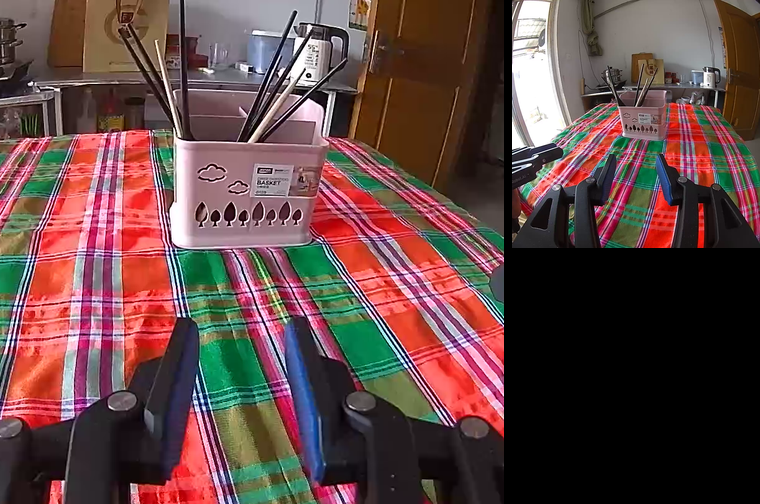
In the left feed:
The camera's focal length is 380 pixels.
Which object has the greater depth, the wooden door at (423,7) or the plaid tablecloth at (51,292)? The wooden door
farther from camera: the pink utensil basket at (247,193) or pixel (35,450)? The pink utensil basket at (247,193)
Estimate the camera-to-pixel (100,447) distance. 6.4 cm
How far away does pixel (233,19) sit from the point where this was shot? 150.0 cm
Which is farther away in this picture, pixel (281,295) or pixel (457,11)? Pixel (457,11)
